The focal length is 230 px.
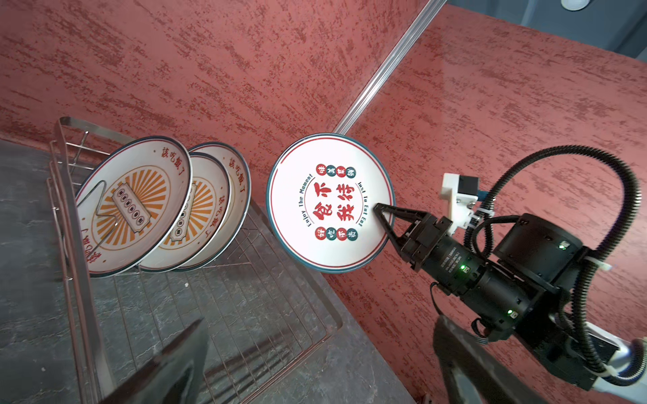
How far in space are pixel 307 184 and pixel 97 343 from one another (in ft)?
0.862

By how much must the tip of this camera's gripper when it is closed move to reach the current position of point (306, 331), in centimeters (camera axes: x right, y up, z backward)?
(-2.9, -20.9, -39.1)

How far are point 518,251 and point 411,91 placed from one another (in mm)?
687

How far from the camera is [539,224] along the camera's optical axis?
0.250m

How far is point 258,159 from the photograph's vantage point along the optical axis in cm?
72.8

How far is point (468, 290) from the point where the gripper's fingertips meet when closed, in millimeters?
253

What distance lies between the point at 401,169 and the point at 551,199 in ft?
1.243

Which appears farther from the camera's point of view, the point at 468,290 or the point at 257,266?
the point at 257,266

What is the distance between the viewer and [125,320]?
0.908ft

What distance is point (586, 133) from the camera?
0.568 m

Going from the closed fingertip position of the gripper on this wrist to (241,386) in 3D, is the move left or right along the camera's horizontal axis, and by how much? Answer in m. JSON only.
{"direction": "left", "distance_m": 0.107}

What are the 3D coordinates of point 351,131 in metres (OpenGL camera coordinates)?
(0.117, 0.249, -0.880)

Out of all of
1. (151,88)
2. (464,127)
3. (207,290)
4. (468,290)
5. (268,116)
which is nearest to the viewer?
(468,290)

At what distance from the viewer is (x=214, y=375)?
297mm

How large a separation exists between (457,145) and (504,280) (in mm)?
545

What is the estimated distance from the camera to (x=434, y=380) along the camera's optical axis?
62.3 centimetres

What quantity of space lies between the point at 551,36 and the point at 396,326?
2.932ft

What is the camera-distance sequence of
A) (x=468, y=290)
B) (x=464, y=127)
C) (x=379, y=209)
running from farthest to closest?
1. (x=464, y=127)
2. (x=379, y=209)
3. (x=468, y=290)

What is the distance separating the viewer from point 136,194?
0.299m

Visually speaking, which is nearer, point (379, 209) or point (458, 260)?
point (458, 260)

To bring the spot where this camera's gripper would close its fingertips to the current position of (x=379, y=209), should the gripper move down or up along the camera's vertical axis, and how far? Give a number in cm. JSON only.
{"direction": "up", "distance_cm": 3.8}

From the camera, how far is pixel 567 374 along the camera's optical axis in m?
0.230

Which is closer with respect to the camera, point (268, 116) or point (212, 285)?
point (212, 285)

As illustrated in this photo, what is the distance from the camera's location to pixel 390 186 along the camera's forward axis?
36.6 centimetres

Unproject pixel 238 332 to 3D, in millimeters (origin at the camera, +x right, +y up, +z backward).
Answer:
(-135, -200, -370)

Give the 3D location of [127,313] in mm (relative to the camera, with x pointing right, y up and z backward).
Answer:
(-241, -132, -284)

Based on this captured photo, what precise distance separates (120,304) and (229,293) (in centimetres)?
16.5
